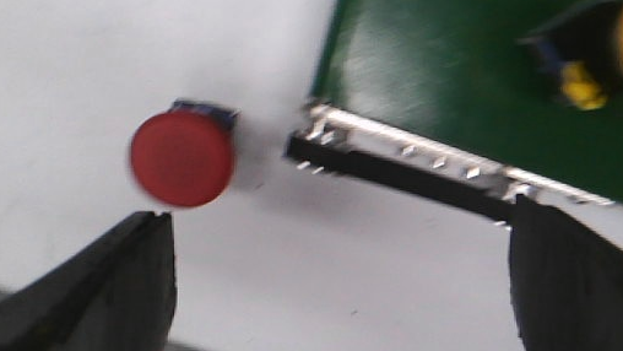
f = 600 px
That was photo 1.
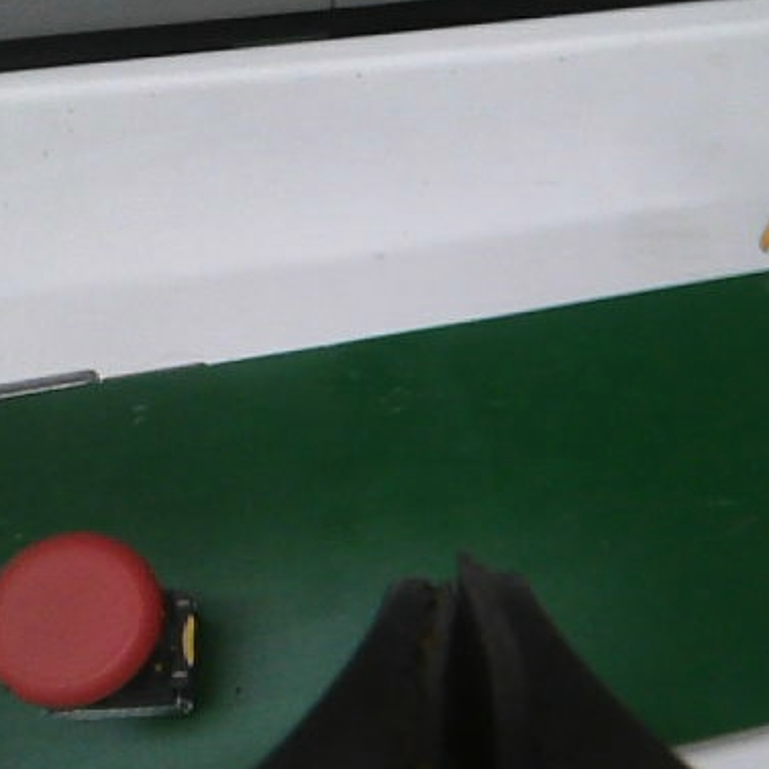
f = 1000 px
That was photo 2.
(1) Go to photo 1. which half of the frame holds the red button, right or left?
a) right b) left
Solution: b
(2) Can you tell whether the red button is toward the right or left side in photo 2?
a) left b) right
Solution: a
